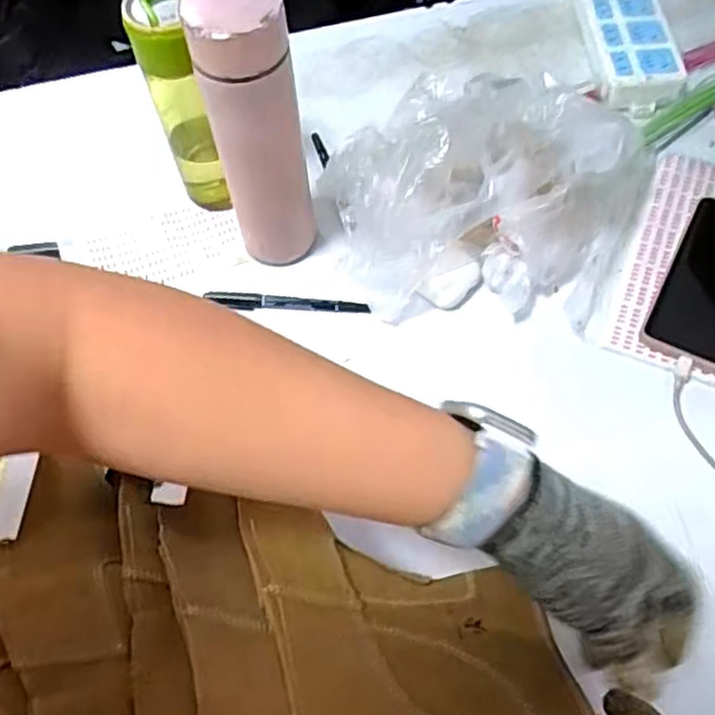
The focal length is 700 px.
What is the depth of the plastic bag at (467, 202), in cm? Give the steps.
Endpoints: (319, 178), (653, 178)
Actual size ≈ 27.5 cm
Size in the image = 653 − 319 = 334 px
Depth = focal length × actual size ÷ size in the image = 700 × 27.5 ÷ 334 = 57.6 cm
